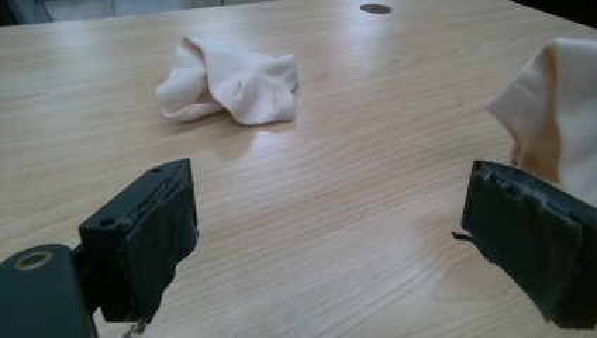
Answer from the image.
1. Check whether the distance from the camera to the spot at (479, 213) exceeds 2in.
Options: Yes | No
Yes
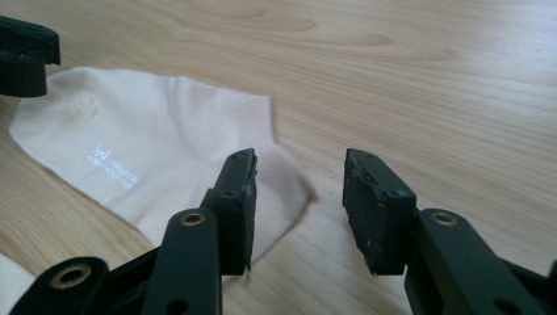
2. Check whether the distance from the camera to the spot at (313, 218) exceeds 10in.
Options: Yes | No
No
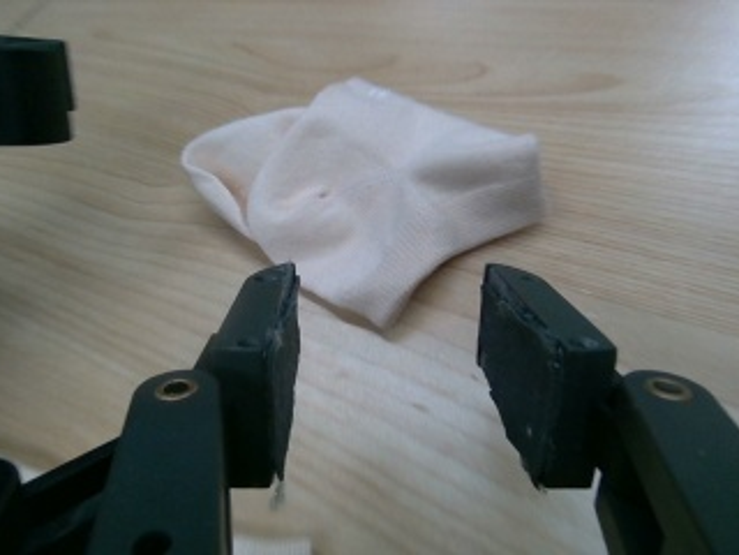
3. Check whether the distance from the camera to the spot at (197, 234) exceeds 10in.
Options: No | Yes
No
